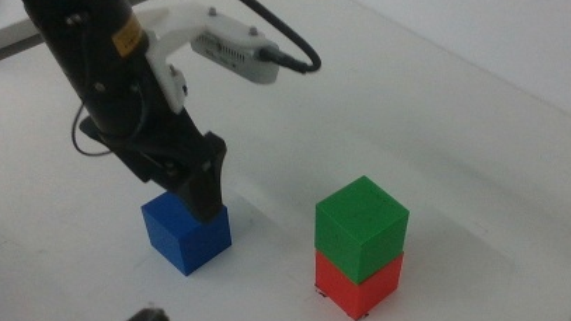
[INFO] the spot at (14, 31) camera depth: 0.81 metres
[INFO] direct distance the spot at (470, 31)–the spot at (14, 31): 0.55 metres
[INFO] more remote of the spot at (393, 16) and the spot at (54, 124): The spot at (393, 16)
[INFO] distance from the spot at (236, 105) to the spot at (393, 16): 0.26 metres
